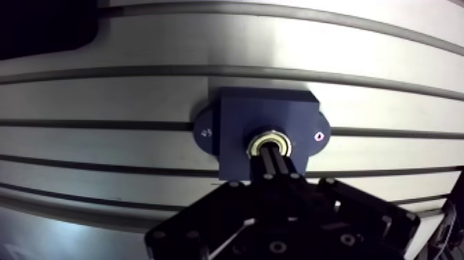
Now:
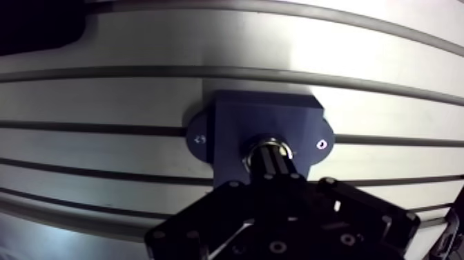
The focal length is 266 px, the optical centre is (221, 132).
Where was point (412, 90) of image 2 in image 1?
[404, 84]
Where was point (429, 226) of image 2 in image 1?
[426, 216]
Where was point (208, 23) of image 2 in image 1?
[213, 26]
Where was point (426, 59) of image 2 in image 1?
[416, 56]
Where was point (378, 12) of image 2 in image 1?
[368, 12]
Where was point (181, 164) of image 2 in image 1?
[188, 157]
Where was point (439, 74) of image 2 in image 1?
[429, 69]
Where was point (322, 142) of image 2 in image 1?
[319, 134]
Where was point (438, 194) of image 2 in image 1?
[434, 185]
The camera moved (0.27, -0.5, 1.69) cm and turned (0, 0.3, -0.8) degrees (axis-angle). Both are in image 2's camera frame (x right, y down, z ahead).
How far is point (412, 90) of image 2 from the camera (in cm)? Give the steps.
Match in image 1: (404, 84)
Lens distortion: too large to triangulate
Estimated depth ≈ 19.3 cm
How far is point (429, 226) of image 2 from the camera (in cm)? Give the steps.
Match in image 1: (426, 216)
Lens distortion: too large to triangulate
Estimated depth ≈ 26.8 cm
